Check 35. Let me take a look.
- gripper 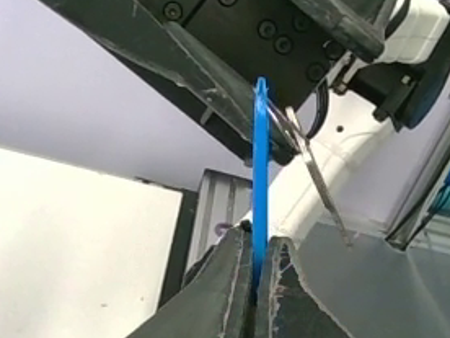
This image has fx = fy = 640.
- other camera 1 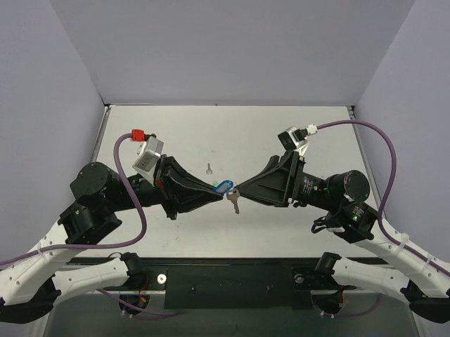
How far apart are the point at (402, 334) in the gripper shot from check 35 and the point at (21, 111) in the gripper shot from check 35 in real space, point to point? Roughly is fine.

About 58 centimetres.

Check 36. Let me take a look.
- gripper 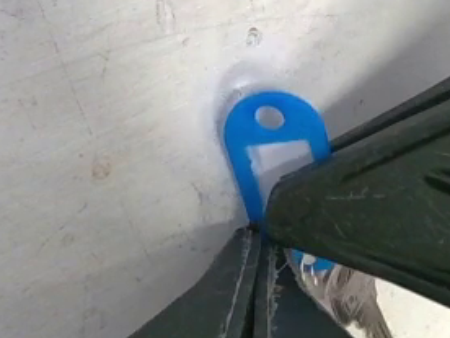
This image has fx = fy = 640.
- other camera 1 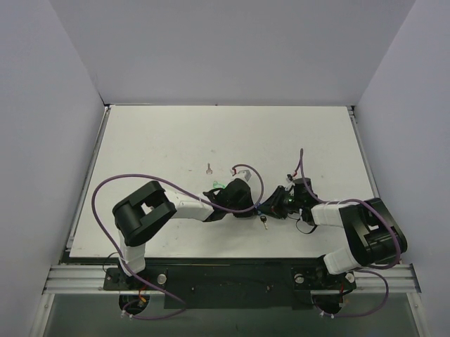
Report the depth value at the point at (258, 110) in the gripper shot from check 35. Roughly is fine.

About 14 centimetres.

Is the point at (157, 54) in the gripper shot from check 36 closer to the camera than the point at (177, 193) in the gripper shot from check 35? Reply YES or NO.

YES.

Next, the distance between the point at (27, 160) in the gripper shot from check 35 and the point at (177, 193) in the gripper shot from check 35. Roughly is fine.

About 20 centimetres.

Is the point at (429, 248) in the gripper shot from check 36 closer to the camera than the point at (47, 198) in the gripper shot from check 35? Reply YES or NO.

YES.

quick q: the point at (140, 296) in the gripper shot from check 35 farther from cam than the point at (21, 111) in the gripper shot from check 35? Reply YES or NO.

NO.

